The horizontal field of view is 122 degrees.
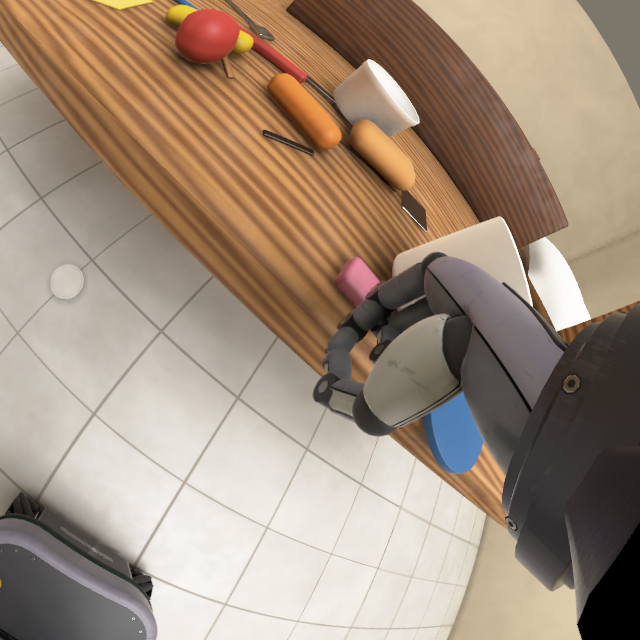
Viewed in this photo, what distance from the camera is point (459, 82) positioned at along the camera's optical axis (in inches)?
14.63

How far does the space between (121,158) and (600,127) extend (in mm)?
3504

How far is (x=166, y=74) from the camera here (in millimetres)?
149

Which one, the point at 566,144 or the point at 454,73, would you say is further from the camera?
the point at 566,144

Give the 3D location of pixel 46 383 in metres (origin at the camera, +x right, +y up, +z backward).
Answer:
(-0.677, -0.157, -0.517)

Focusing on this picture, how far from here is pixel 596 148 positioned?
166.6cm

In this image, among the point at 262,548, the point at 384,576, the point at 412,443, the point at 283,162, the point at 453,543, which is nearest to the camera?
the point at 283,162

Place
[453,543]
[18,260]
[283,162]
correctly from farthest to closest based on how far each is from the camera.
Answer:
[453,543] → [18,260] → [283,162]

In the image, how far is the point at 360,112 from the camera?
0.890ft

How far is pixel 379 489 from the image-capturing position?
109.4 centimetres

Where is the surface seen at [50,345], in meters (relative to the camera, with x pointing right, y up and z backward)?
(-0.685, -0.065, -0.549)

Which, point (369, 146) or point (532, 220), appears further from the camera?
point (532, 220)

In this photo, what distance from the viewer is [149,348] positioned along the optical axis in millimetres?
733

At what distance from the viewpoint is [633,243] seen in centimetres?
186.3

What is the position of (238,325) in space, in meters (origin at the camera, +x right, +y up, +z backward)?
(-0.260, -0.018, -0.939)

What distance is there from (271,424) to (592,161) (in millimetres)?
3473

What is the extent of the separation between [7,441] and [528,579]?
249.8 cm

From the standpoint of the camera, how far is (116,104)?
12.0 cm

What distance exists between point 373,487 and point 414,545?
470 millimetres

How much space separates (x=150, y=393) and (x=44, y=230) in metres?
0.583

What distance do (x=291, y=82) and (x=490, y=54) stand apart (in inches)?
117.68

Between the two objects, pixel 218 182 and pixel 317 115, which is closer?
pixel 218 182

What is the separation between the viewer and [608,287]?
76.56 inches
